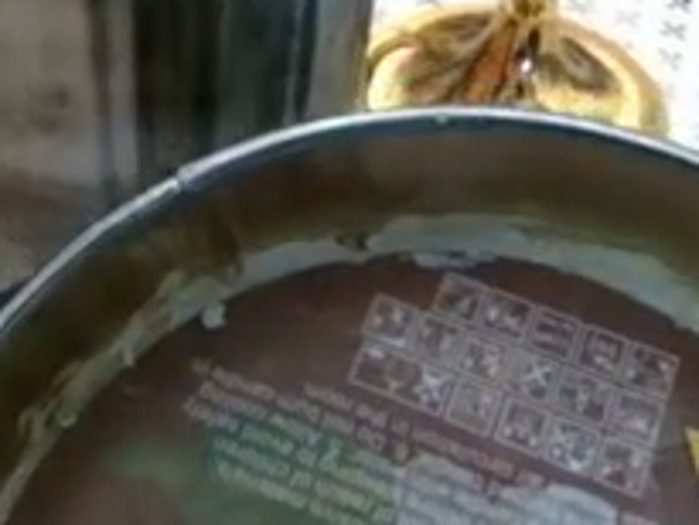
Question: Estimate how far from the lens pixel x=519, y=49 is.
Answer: 21.3 centimeters from the camera.

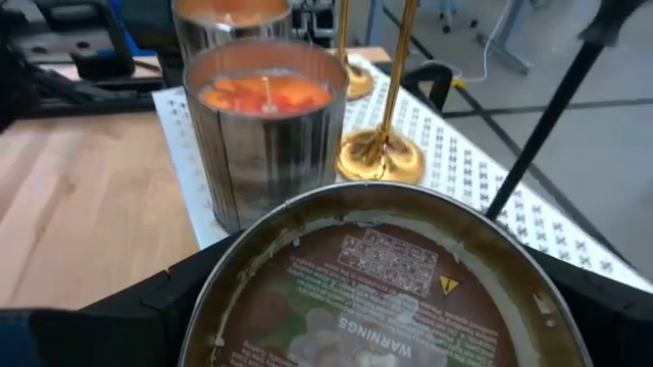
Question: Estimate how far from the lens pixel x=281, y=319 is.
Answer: 7.8 centimeters from the camera.

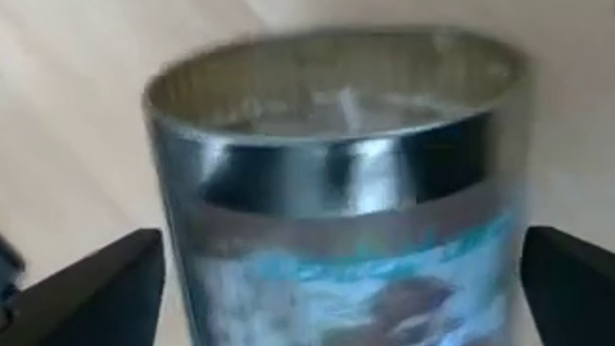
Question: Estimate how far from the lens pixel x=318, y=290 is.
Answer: 8.6 centimeters from the camera.

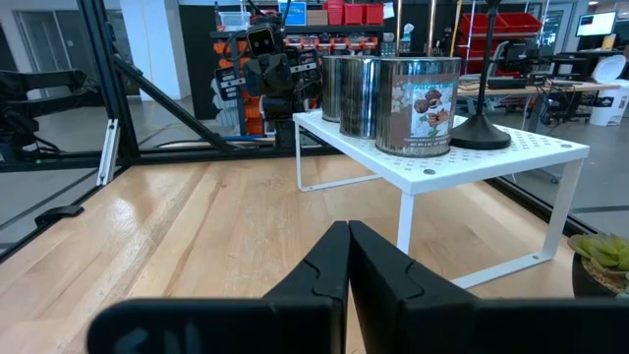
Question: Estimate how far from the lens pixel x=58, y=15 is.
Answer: 428.3 centimeters from the camera.

